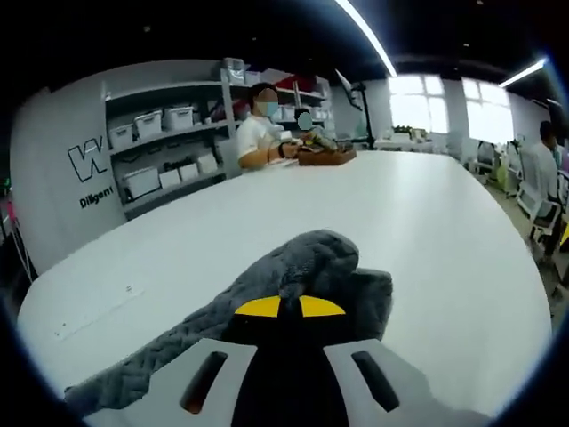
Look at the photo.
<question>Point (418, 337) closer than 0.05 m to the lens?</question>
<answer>No</answer>
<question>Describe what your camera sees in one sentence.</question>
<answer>A gripper is over a long white table with a grey cloth on it, in a room where people are sitting, with storage shelves along one wall and bright windows at the back.</answer>
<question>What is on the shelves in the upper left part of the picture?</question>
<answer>There are white storage bins on the shelves.</answer>
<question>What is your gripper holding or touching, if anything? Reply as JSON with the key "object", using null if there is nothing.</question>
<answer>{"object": "grey cloth"}</answer>
